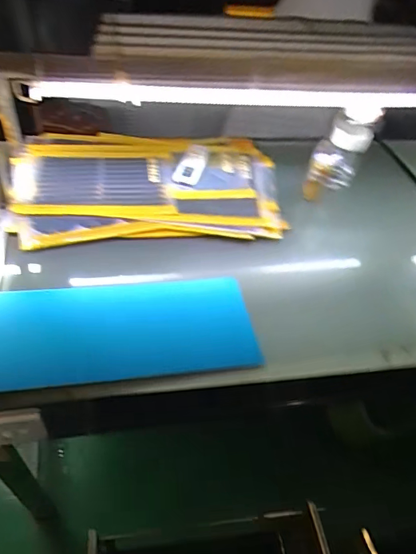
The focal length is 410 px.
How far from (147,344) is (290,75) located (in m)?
0.596

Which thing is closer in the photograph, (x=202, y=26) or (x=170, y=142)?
(x=202, y=26)

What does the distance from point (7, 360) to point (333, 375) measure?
2.039ft

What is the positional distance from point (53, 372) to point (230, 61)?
693 mm

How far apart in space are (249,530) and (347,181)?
95.8 cm

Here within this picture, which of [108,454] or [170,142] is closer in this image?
[170,142]

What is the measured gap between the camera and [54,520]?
45.52 inches

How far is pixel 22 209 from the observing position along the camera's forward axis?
2.845ft

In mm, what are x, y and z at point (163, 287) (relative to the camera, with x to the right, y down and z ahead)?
(-88, 22, 805)

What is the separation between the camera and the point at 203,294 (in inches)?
30.88

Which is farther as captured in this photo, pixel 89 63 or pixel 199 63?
pixel 199 63

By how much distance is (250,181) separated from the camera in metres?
1.102

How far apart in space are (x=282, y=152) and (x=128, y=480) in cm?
114.1

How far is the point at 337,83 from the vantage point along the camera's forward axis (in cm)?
86.0

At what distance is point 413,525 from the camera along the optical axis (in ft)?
3.386

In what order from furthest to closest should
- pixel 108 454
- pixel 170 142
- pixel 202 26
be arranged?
pixel 108 454 → pixel 170 142 → pixel 202 26

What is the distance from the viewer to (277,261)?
122.2cm

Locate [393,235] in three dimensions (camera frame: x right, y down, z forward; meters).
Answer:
(0.550, -0.123, 1.273)

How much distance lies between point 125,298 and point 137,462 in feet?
2.579

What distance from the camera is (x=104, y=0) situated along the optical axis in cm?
141.1

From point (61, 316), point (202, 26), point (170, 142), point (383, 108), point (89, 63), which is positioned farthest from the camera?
point (170, 142)

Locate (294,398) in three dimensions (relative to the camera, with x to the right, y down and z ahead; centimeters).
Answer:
(16.8, 23.9, 80.3)

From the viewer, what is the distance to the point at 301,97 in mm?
888
